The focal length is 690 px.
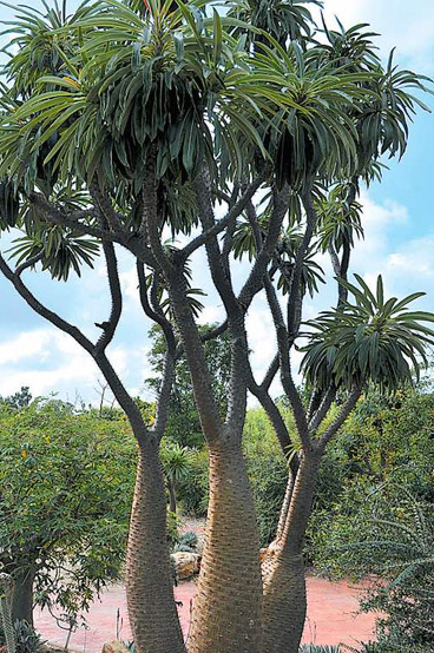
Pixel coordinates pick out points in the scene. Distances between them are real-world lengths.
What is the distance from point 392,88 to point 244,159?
6.25ft

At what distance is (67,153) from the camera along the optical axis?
3625mm

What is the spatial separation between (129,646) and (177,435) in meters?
13.1

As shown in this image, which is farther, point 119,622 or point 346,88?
point 119,622

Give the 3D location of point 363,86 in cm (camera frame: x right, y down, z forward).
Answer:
(107, -175, 516)

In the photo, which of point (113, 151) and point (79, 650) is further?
point (79, 650)

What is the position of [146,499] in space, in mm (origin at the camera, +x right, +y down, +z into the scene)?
(-467, 1151, 4525)

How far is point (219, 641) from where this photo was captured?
381cm

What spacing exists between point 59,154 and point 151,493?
2.22 meters

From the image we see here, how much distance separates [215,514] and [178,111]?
223cm

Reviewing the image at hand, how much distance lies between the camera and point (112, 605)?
10.5 meters

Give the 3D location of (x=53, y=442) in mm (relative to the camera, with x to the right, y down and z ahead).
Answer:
(-1508, 1073, 6263)

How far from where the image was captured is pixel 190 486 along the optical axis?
1898 cm

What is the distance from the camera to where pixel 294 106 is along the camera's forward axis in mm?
3634

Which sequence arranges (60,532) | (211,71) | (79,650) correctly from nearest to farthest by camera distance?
1. (211,71)
2. (60,532)
3. (79,650)

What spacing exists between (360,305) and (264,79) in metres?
1.92

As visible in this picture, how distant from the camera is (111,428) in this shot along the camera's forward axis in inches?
269

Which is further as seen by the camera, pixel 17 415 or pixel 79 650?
pixel 79 650

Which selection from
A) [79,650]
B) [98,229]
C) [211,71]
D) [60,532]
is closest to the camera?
[211,71]

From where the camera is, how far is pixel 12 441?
6029 millimetres

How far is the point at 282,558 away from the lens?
4.61m

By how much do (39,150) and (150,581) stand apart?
2.79 metres

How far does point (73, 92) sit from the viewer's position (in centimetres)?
396
